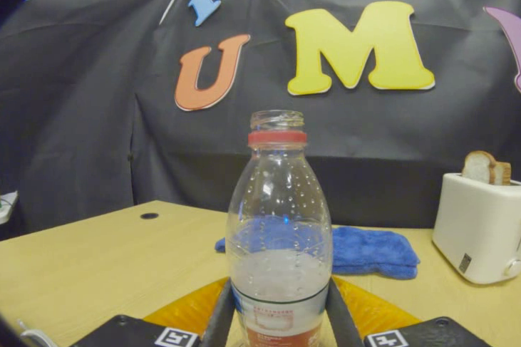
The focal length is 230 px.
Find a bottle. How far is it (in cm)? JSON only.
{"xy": [277, 224], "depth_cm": 10.0}
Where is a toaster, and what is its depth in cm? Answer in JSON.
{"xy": [470, 208], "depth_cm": 26.4}
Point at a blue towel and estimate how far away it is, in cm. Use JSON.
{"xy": [369, 251], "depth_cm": 35.7}
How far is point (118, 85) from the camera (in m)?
0.852
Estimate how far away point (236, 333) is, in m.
0.183
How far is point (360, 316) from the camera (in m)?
0.085
